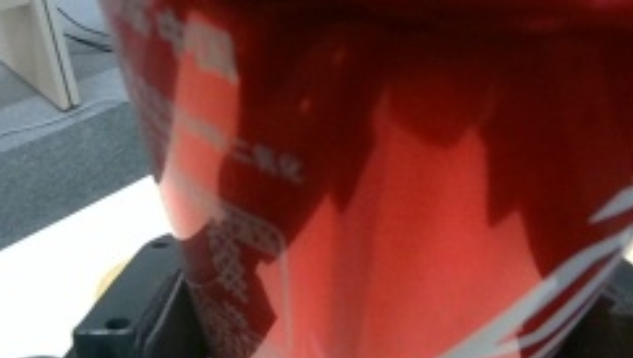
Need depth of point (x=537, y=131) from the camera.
The depth is 4.0 centimeters.
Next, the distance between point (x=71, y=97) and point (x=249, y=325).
Looks like 174.1 centimeters.
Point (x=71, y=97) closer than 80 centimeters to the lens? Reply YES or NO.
NO
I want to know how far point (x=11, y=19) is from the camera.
162.8 centimeters, roughly.
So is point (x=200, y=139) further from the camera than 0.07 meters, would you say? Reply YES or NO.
NO
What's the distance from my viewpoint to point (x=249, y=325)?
Its depth is about 6.2 centimeters.
